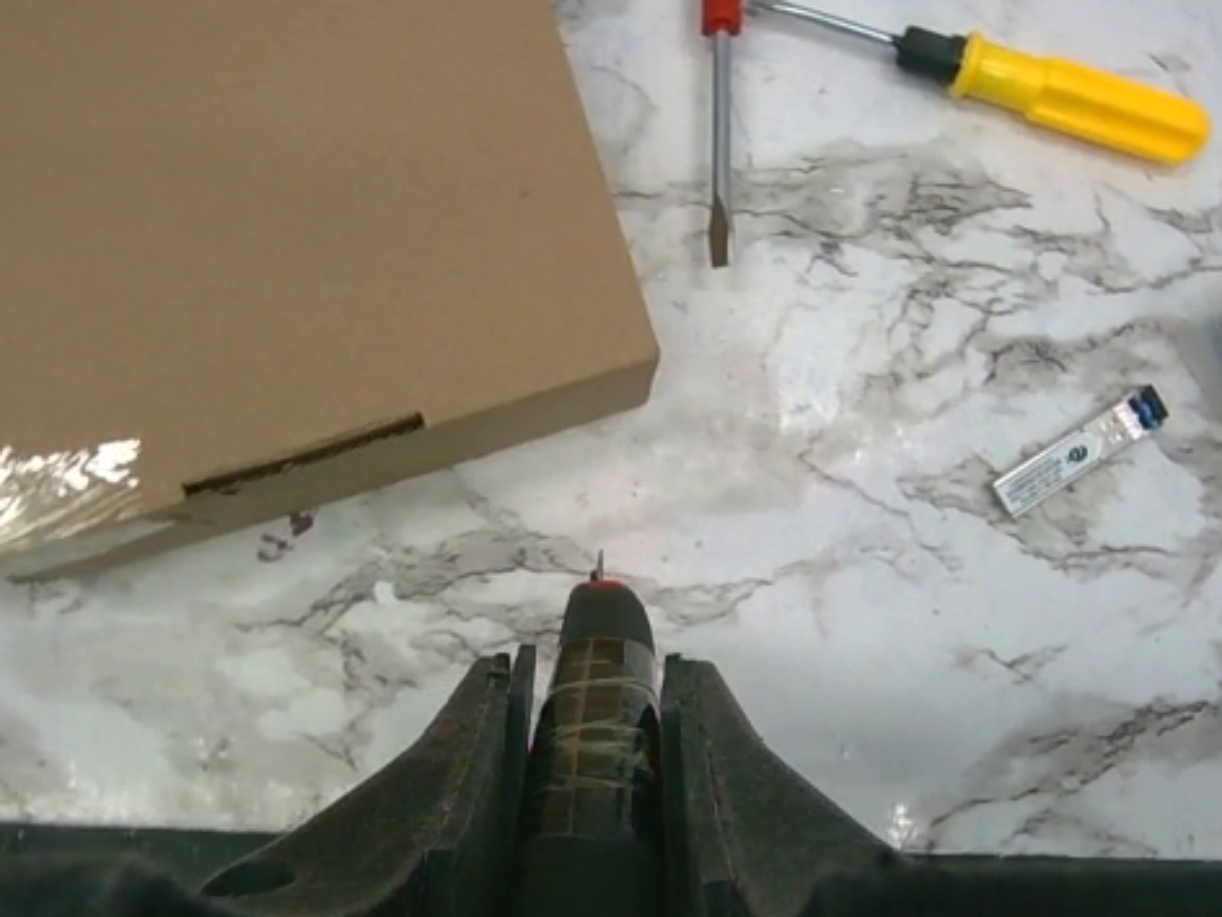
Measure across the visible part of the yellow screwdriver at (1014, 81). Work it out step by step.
Actual size ≈ 14.7 cm
Edges: (749, 0), (1204, 140)
Apparent size = √((1204 − 749)² + (140 − 0)²) = 476 px
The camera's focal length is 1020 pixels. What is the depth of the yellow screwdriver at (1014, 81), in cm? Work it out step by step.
Distance = focal length × actual size / apparent size = 1020 × 14.7 / 476 = 31.5 cm
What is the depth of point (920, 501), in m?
0.318
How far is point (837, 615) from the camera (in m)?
0.315
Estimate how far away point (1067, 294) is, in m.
0.323
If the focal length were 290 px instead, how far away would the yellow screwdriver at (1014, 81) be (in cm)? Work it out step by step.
Distance = focal length × actual size / apparent size = 290 × 14.7 / 476 = 9.0 cm
